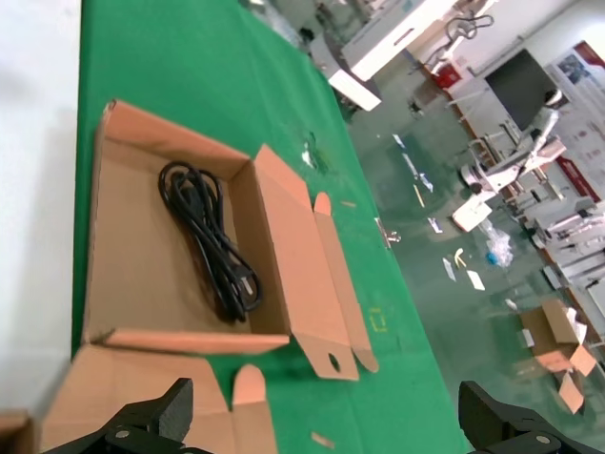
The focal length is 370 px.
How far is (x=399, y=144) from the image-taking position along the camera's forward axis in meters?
4.23

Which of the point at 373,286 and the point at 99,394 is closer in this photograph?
the point at 99,394

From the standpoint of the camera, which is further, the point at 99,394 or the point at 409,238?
the point at 409,238

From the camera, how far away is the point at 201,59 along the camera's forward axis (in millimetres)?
626

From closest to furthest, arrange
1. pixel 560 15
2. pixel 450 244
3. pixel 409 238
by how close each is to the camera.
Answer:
pixel 409 238 → pixel 450 244 → pixel 560 15

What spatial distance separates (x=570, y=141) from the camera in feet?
19.41

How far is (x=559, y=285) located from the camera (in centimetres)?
570.3

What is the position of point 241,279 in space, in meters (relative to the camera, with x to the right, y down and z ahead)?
(-0.063, 0.055, 0.386)

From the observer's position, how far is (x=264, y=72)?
0.78 m

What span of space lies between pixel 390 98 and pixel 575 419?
417.7cm

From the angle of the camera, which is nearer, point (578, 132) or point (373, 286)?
point (373, 286)

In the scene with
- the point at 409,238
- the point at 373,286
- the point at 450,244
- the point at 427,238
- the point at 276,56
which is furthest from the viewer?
the point at 450,244

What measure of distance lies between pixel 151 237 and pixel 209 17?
0.54 meters

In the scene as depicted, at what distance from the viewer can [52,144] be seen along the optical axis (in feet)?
1.16

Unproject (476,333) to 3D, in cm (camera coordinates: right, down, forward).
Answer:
(142.1, 86.6, 301.1)

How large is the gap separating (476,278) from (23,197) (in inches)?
155.64

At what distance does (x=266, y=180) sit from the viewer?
50.5 centimetres

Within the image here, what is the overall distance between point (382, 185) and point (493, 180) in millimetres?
2953

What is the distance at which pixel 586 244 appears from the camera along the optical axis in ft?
18.43

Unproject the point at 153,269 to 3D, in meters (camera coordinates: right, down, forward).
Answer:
(-0.146, 0.042, 0.366)

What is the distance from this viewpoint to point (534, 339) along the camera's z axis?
12.275 feet

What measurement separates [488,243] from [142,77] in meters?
4.86

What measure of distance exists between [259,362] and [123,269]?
171 millimetres
